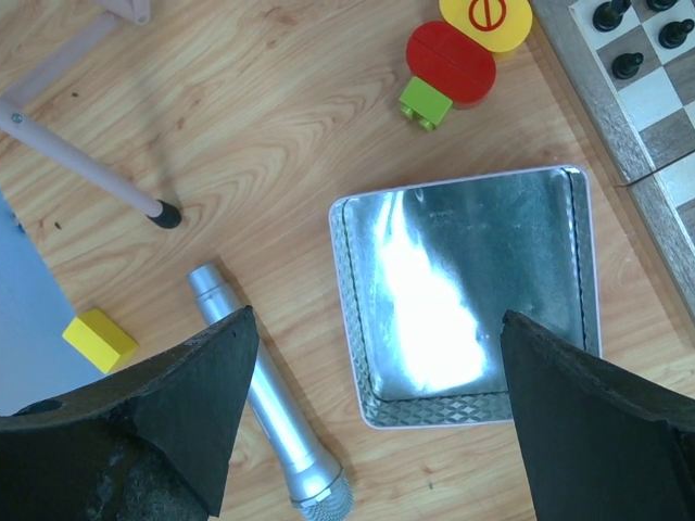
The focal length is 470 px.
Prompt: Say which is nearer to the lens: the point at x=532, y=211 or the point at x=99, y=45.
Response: the point at x=532, y=211

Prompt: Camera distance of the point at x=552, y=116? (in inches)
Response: 12.9 inches

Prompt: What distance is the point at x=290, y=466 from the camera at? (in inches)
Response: 14.7 inches

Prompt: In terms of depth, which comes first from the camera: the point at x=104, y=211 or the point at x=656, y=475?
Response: the point at x=656, y=475

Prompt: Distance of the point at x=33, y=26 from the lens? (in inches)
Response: 15.6 inches

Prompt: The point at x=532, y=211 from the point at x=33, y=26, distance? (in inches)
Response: 16.6 inches

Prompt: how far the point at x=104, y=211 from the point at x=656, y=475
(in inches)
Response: 17.1 inches

